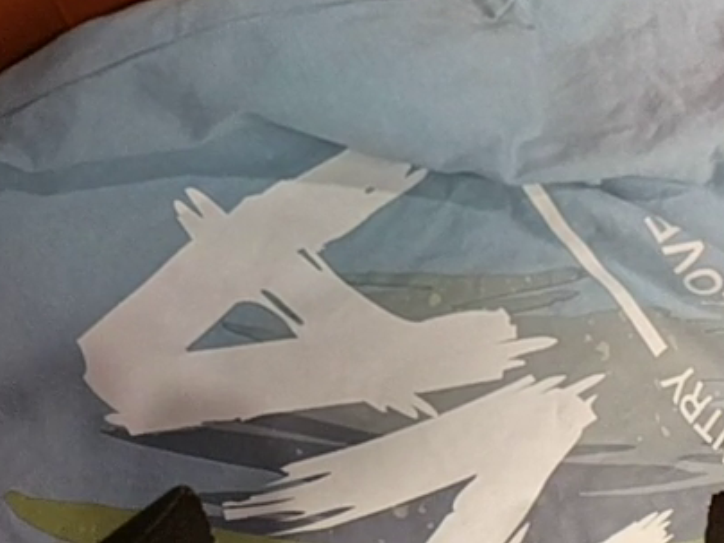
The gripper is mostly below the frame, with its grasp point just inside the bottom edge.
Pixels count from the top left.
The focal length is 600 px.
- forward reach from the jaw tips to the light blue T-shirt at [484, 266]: 9.0 centimeters
